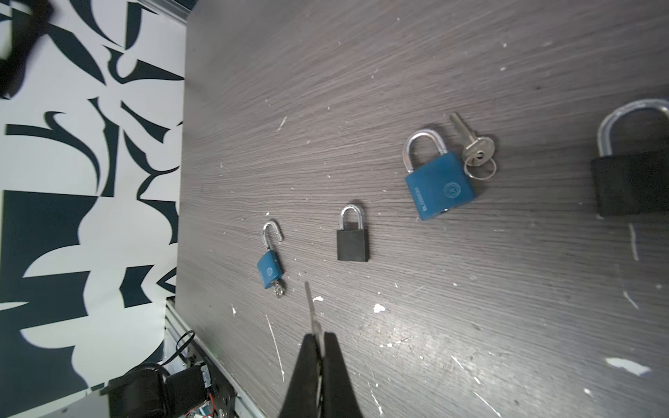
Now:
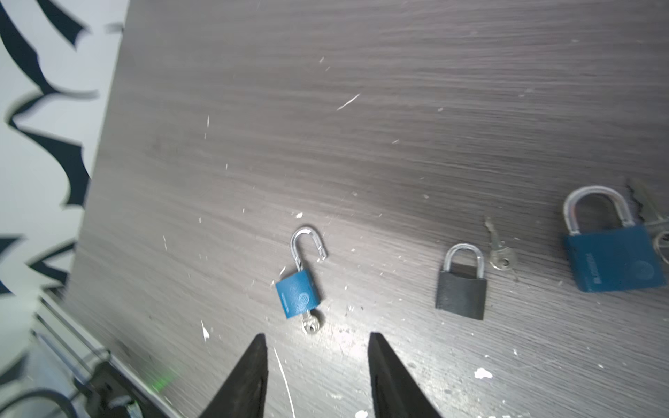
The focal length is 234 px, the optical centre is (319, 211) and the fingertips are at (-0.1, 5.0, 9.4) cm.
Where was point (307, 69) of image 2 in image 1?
[260, 110]
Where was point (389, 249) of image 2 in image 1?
[314, 223]
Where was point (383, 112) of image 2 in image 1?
[300, 123]
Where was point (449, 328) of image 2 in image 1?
[354, 275]
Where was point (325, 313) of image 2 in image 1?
[286, 281]
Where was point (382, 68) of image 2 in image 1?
[296, 92]
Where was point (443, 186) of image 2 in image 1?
[337, 165]
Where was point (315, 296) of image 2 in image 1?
[277, 269]
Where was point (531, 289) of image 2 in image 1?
[399, 230]
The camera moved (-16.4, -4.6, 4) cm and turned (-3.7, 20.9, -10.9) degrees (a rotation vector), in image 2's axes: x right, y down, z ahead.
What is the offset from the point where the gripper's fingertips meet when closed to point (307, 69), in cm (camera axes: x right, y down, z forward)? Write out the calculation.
Match in image 1: (260, 110)
Lens distortion: small
Without the rotation = (260, 110) rotated by (3.7, -20.9, 10.9) degrees = (179, 52)
Parallax in x = 179 - 307 = -128 px
Pixels from centre = 179 - 319 = -140 px
Depth = (focal length * move right - pixels from centre * move ahead) / parallax = (234 * (-16.4) - (-140) * 4) / (-128) = (-3837.6 - (-560)) / (-128) = -3277.6 / (-128) = 25.6 cm
Right of the camera ~ -1.3 cm
Down from the camera ~ -14.6 cm
Offset = (right, down, depth) - fingertips = (-1.3, -14.6, 25.6) - (-0.1, 5.0, 9.4) = (-1.2, -19.6, 16.2) cm
Is that point where the fingertips would close? no
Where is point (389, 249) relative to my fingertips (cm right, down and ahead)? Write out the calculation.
Match in image 1: (314, 223)
Lens distortion: small
Without the rotation = (314, 223) rotated by (3.7, -20.9, 10.9) degrees = (224, 198)
Parallax in x = 224 - 389 = -165 px
Pixels from centre = 224 - 319 = -95 px
Depth = (focal length * move right - pixels from centre * move ahead) / parallax = (234 * (-16.4) - (-95) * 4) / (-165) = (-3837.6 - (-380)) / (-165) = -3457.6 / (-165) = 21.0 cm
Right of the camera ~ 6.2 cm
Down from the camera ~ 3.2 cm
Offset = (right, down, depth) - fingertips = (6.2, 3.2, 21.0) - (-0.1, 5.0, 9.4) = (6.3, -1.8, 11.6) cm
Is that point where the fingertips would close? no
